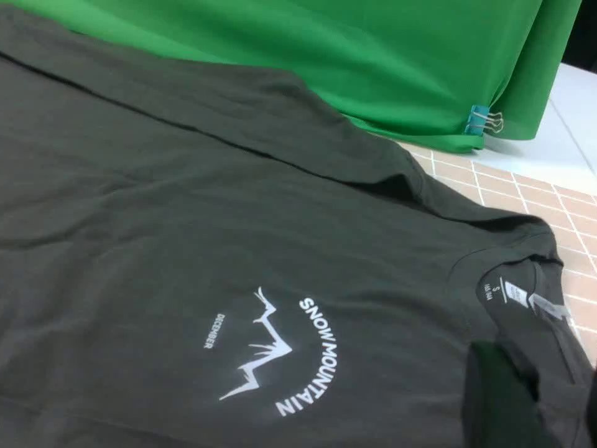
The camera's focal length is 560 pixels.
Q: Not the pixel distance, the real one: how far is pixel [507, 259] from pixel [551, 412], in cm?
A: My estimate is 15.9cm.
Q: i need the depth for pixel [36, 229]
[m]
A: Roughly 0.365m from the viewpoint.
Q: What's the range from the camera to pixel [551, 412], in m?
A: The depth is 0.327m.
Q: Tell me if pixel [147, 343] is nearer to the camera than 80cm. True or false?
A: True
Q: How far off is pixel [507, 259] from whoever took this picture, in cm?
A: That's 46.1cm.
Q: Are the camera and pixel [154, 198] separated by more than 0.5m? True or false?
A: False
